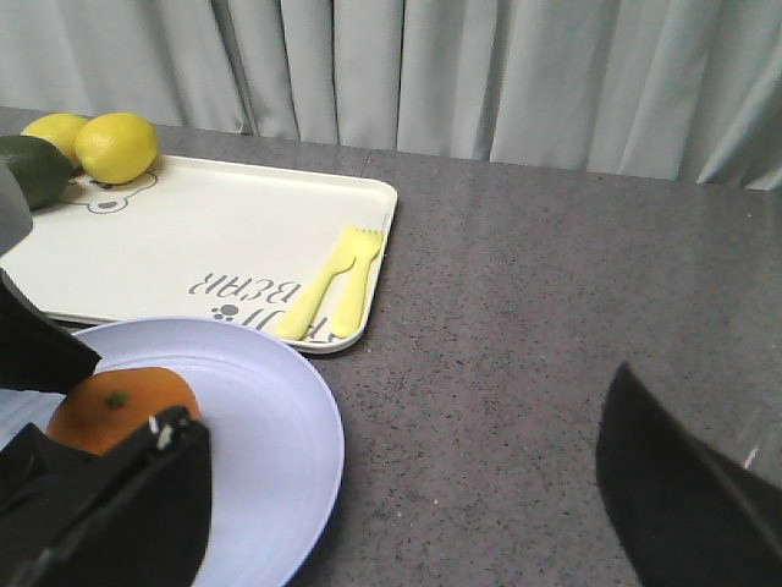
### What is the remaining forward travel for the fingers to reach the plate at (269, 427)?
Close to 21.3 cm.

### Could you work out how far sideways the hand must move to line up with the plate at (269, 427)?
Looks like 7.6 cm to the left.

